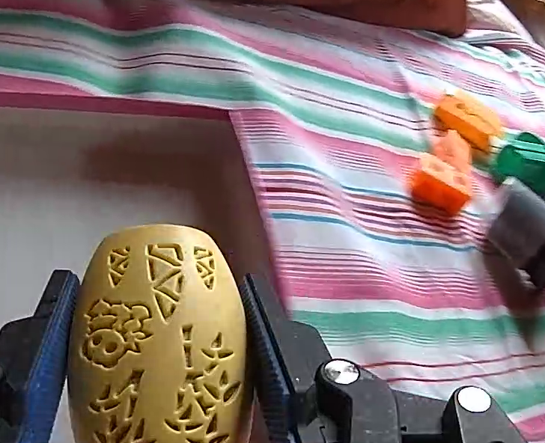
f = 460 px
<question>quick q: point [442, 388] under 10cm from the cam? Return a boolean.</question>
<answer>false</answer>
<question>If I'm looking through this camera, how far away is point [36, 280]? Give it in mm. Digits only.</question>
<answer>155</answer>
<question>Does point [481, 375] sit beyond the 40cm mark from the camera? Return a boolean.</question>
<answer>false</answer>
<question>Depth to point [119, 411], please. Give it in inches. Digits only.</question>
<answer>3.3</answer>
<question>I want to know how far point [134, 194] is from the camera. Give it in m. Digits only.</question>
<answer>0.193</answer>
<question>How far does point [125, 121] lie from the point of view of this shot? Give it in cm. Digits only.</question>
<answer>19.0</answer>
